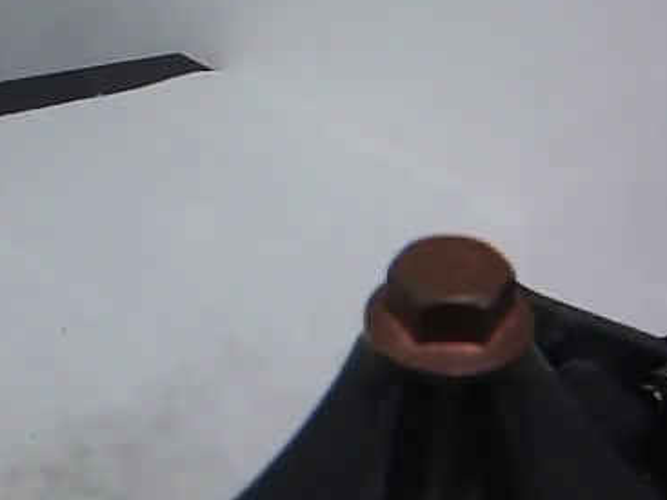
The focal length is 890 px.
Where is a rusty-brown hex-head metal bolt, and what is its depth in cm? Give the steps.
Location: (451, 315)
Edge pixels: (368, 306), (527, 306)
Size in pixels = 527 - 368 = 159 px
True size: about 1.9 cm
Depth = focal length * true size / size in pixels = 890 * 1.9 / 159 = 10.6 cm
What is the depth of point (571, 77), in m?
0.740
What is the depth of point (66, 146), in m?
0.665
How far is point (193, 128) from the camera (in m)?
0.767
